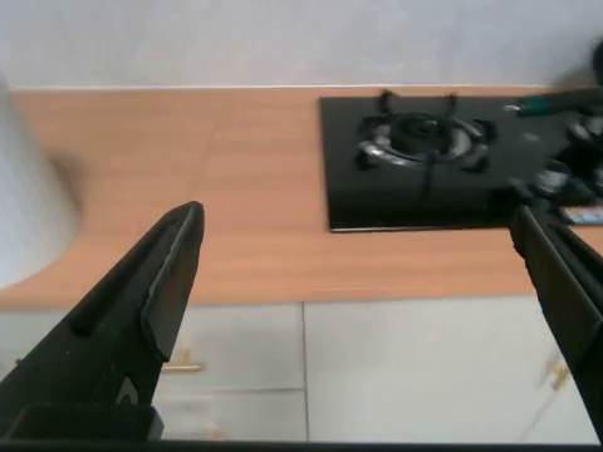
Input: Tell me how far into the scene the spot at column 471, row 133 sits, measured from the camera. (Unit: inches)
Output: 26.3 in.
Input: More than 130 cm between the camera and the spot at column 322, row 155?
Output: no
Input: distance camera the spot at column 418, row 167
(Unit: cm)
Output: 61.1 cm, roughly.
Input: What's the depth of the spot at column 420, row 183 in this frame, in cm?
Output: It's about 57.9 cm away.
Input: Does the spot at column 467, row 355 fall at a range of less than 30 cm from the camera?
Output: no
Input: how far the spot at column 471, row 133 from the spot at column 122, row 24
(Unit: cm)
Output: Just about 69.7 cm.
